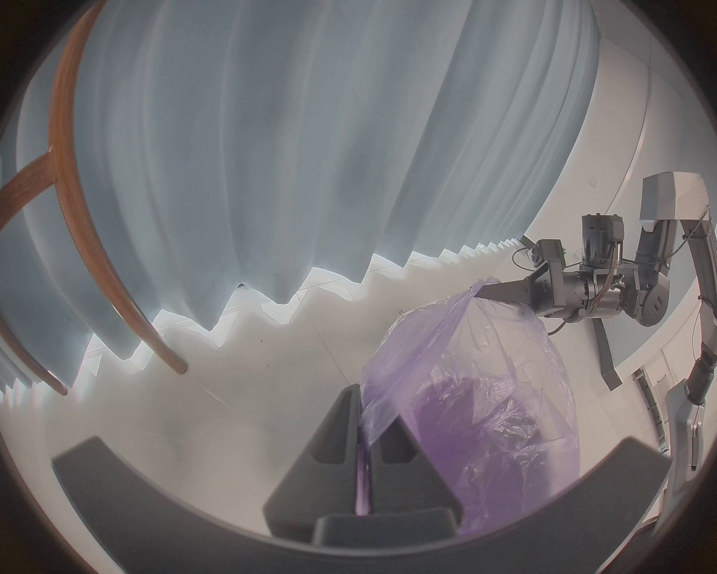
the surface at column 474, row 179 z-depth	539 millimeters
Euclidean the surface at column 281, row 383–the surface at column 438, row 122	683 millimeters
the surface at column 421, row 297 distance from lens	607 millimeters
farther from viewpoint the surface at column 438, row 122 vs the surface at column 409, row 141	the surface at column 438, row 122
